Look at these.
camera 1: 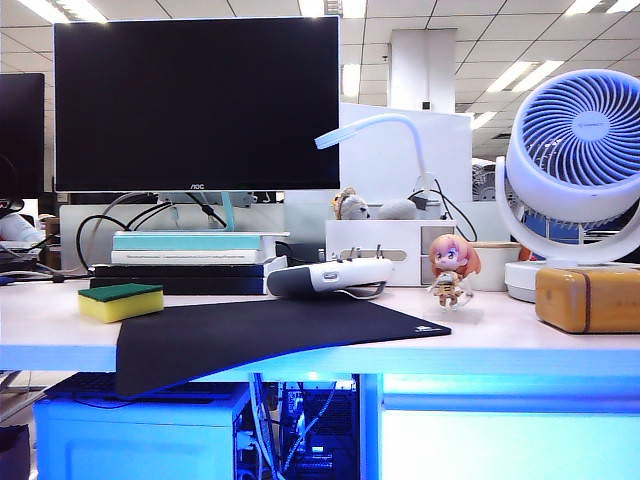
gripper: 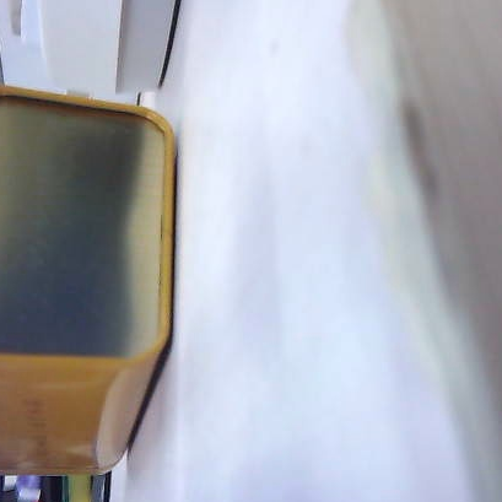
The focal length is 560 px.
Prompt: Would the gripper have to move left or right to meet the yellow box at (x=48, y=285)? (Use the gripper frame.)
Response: left

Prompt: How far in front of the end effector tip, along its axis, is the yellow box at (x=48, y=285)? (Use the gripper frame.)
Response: 44 mm

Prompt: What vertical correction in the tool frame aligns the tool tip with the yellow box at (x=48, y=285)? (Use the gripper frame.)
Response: up 1 mm

